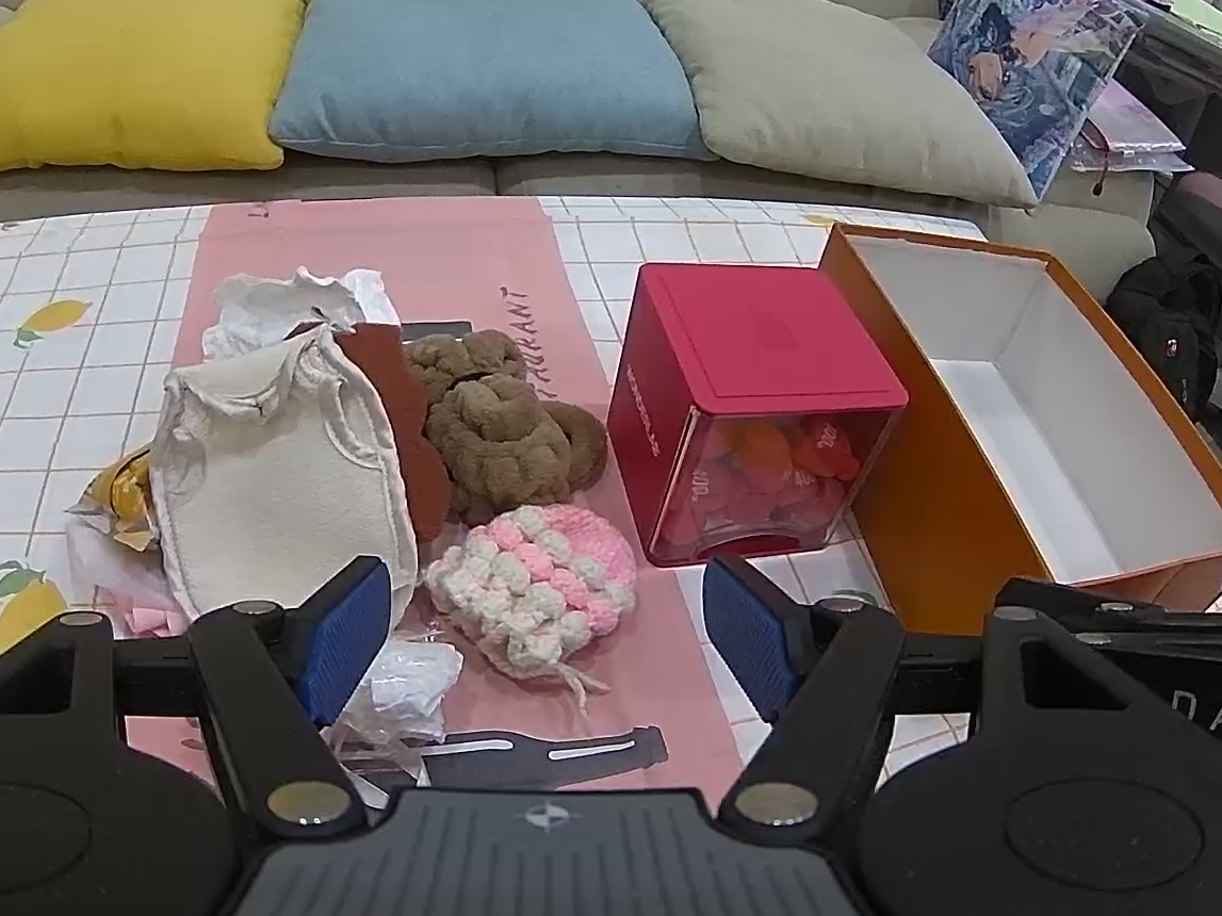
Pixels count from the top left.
Depth of the red cube box seen at (752, 413) from the viewer? Give it in mm. Return JSON.
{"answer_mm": 351}

Before I do anything, I need to know how wide the brown plush knot seen at (503, 446) is. Give it in mm. Return JSON.
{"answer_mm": 64}

Could you estimate how far the brown plush knot seen at (503, 446) is from the camera? Give it in mm. Return JSON.
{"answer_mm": 409}

